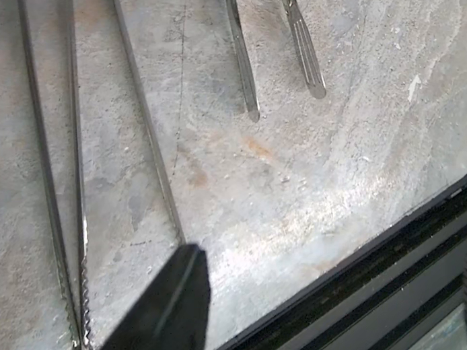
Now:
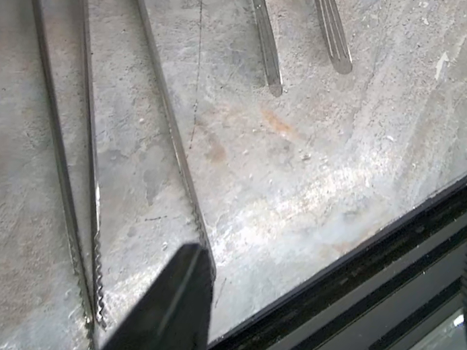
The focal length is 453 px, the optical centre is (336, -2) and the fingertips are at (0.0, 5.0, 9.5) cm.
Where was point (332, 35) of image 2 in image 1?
[307, 62]
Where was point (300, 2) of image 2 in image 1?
[277, 32]
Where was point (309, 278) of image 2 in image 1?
[291, 297]
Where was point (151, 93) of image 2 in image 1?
[136, 122]
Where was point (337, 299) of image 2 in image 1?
[318, 317]
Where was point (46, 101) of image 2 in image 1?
[36, 133]
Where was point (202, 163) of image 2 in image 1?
[185, 188]
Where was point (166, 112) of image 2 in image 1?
[149, 140]
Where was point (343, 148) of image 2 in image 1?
[321, 170]
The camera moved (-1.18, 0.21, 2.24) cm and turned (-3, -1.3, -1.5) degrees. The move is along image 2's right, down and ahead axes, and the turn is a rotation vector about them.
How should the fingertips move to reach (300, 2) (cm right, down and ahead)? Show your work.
Same point in image 1: (277, 32)
Lens distortion: small
Without the rotation = (277, 32) rotated by (3, 1.3, 1.5) degrees = (287, 7)
Disparity in x = 287 - 300 = -13 px
Pixels from centre = 287 - 336 = -49 px
Depth = (focal length * move right - pixels from centre * move ahead) / disparity = (453 * (-1.18) - (-49) * 2.24) / (-13) = (-534.54 - (-109.76)) / (-13) = -424.78 / (-13) = 32.7 cm
Right of the camera = (x - centre x) * depth / focal length = (300 - 336) * 32.7 / 453 = -2.6 cm
Down from the camera = (y - centre y) * depth / focal length = (2 - (-2)) * 32.7 / 453 = 0.3 cm
From the fingertips = (right, down, depth) - fingertips = (-2.6, 0.3, 32.7) - (0.0, 5.0, 9.5) = (-2.6, -4.7, 23.2) cm
If I closed now, would that point be between the fingertips? no
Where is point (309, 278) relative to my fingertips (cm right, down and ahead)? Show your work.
Same point in image 1: (291, 297)
Lens distortion: small
Without the rotation = (291, 297) rotated by (3, 1.3, 1.5) degrees = (295, 262)
Disparity in y = 262 - 278 = -16 px
Pixels from centre = 262 - (-2) = 264 px
Depth = (focal length * move down - pixels from centre * move ahead) / disparity = (453 * 0.21 - 264 * 2.24) / (-16) = (95.13 - 591.36) / (-16) = -496.23 / (-16) = 31.0 cm
Right of the camera ~ -1.8 cm
Down from the camera ~ 17.9 cm
From the fingertips = (right, down, depth) - fingertips = (-1.8, 17.9, 31.0) - (0.0, 5.0, 9.5) = (-1.8, 12.9, 21.5) cm
If I closed now, would that point be between the fingertips? no
